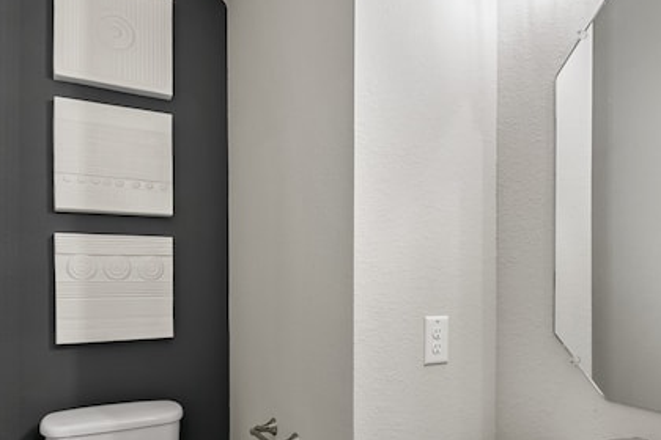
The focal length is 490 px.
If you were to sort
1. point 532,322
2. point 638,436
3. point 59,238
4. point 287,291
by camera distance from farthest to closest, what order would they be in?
point 59,238 → point 287,291 → point 532,322 → point 638,436

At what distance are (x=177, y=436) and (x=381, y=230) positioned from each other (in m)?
1.18

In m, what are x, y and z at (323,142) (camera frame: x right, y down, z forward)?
(-0.02, -0.20, 1.31)

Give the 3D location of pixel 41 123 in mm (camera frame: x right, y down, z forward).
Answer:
(-1025, -337, 1835)

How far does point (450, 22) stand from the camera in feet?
4.42

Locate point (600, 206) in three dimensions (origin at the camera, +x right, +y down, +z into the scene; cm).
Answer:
(63, -3, 112)

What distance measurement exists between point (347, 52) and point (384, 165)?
283mm

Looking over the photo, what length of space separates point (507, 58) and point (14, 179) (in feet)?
5.46

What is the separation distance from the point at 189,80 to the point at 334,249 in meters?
1.21

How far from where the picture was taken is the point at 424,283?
1.23 metres

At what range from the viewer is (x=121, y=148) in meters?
1.90

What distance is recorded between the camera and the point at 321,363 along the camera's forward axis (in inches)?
50.0

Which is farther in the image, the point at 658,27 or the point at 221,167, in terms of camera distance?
the point at 221,167

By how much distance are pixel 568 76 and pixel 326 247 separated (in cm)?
73

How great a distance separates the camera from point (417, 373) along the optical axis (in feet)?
3.94

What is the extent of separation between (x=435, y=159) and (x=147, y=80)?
4.04 feet

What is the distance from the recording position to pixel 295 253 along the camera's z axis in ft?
4.78

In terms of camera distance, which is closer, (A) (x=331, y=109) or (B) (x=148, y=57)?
(A) (x=331, y=109)

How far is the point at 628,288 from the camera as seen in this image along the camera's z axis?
1.05 metres

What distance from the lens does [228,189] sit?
6.92ft

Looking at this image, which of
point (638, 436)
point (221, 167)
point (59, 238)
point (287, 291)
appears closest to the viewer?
point (638, 436)

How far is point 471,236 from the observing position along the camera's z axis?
133 cm
